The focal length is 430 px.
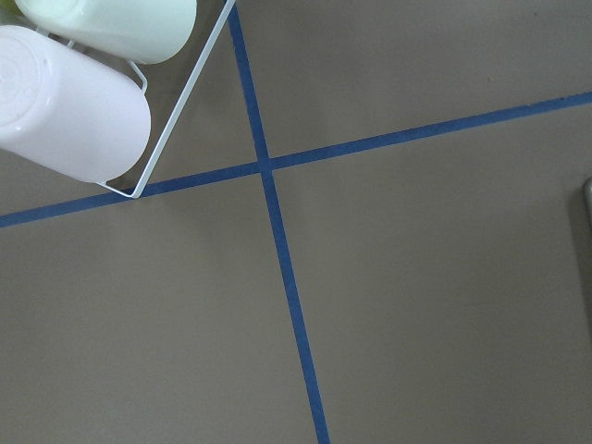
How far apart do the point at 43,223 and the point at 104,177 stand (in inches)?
5.56

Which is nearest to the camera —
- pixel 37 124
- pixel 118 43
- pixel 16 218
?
pixel 37 124

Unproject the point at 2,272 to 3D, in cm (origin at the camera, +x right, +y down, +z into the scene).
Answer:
(-25.0, 4.1, 36.4)

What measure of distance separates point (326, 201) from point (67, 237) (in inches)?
8.82

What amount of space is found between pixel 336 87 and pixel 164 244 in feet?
0.662

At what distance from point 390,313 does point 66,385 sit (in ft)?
0.926

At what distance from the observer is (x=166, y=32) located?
0.270 m

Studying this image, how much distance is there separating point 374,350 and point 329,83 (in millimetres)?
234

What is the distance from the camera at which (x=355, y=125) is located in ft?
1.231

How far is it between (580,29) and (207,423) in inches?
18.74

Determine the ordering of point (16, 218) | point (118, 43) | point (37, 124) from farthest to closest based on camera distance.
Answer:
point (16, 218), point (118, 43), point (37, 124)

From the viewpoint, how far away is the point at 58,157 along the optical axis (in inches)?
9.09

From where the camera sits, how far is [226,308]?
367 millimetres

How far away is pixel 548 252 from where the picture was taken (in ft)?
1.230

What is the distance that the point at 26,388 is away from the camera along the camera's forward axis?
0.361 metres

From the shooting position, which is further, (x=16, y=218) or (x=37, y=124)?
(x=16, y=218)

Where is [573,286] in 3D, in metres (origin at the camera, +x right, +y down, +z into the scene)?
(0.242, 0.054, 0.374)

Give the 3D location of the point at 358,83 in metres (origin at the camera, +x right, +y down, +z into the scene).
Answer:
(0.054, -0.123, 0.377)

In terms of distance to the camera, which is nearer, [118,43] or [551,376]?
[118,43]

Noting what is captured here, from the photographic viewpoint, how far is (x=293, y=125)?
0.374 metres

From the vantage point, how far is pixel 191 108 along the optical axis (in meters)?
0.373

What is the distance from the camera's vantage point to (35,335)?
36.3cm
